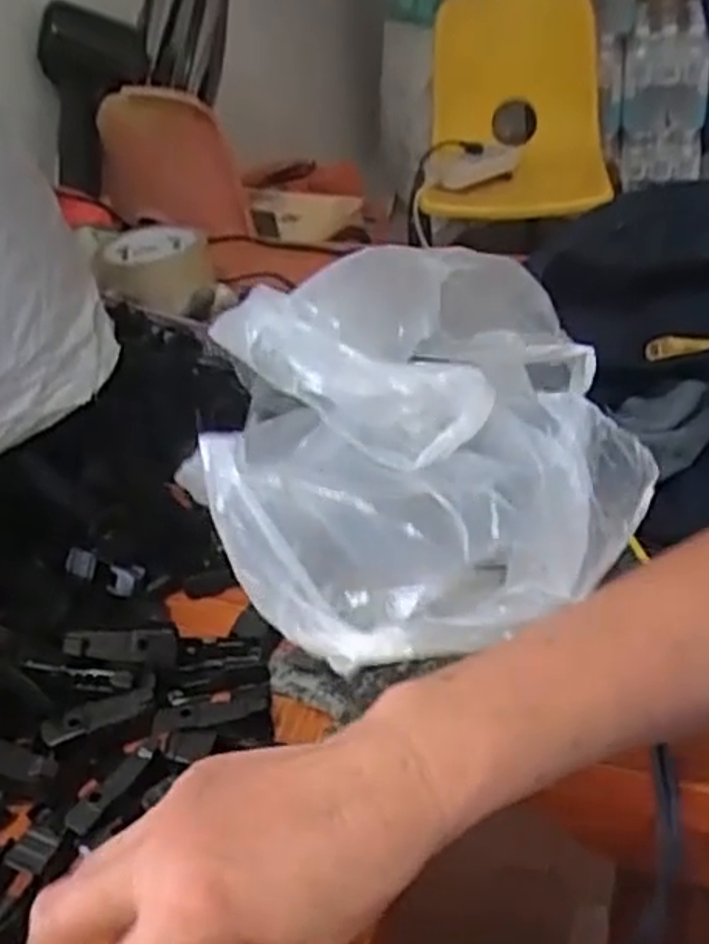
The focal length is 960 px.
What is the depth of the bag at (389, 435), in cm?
39.4
